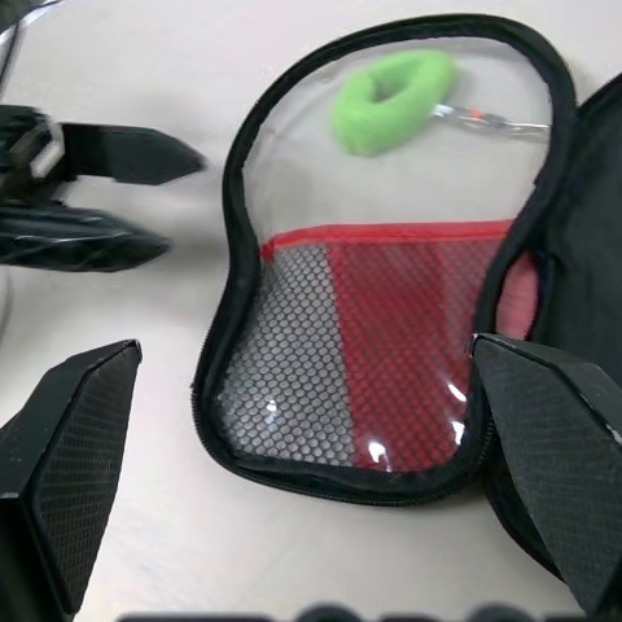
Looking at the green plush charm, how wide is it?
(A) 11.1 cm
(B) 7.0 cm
B
